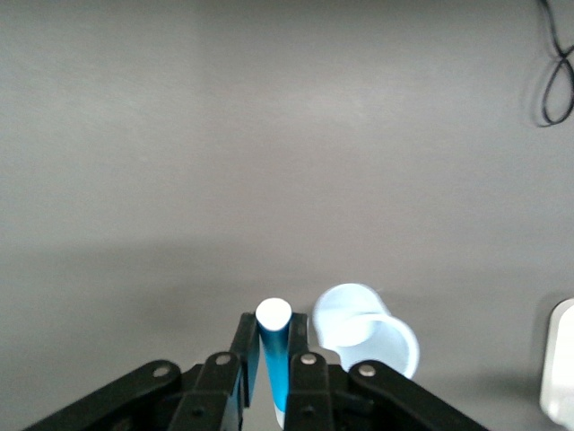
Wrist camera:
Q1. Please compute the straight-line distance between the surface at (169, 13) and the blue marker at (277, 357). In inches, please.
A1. That's roughly 13.9 in.

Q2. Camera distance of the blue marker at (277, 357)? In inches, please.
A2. About 6.0 in from the camera.

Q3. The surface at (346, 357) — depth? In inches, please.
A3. About 15.8 in.

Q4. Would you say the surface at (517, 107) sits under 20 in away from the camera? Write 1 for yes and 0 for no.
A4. 1

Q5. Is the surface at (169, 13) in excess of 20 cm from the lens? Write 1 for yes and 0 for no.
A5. 1

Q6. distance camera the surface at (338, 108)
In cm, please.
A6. Depth: 37.8 cm.

